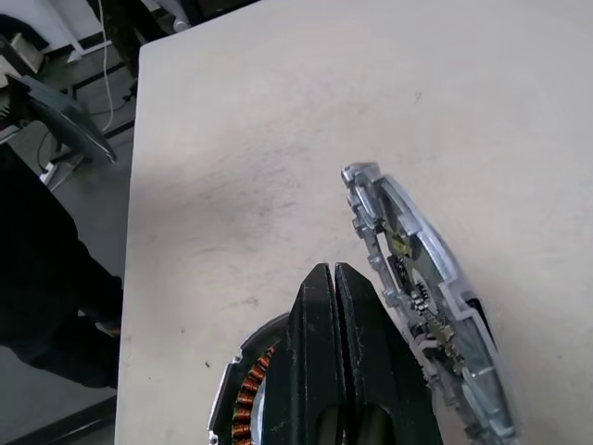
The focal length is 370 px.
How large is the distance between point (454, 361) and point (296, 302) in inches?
1.35

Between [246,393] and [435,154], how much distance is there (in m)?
0.19

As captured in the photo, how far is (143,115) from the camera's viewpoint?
0.41 metres

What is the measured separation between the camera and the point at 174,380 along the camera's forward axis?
191mm

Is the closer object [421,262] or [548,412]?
[421,262]

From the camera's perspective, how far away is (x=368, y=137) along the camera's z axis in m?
0.28

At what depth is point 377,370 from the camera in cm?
6.5

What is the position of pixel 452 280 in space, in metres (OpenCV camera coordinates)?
(0.030, 0.011, 0.070)

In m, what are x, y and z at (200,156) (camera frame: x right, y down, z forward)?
(-0.084, -0.058, 0.330)

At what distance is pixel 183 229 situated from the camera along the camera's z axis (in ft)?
0.89

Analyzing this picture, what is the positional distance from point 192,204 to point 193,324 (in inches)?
4.22

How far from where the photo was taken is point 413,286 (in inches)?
3.72

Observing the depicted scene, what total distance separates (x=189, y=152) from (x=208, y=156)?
0.081ft

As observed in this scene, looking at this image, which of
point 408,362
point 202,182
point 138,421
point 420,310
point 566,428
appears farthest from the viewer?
point 202,182

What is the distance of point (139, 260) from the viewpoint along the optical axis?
0.26 metres

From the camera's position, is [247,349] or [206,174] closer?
[247,349]

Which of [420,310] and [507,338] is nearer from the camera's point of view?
[420,310]

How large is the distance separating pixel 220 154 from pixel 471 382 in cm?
29.0

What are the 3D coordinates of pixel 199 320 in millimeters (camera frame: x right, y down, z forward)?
(-55, 58, 213)

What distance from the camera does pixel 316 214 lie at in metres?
0.24

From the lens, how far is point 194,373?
0.19m

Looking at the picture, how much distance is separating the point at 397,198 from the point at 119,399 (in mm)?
185

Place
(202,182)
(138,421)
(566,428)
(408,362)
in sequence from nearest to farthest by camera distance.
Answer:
(408,362) < (566,428) < (138,421) < (202,182)
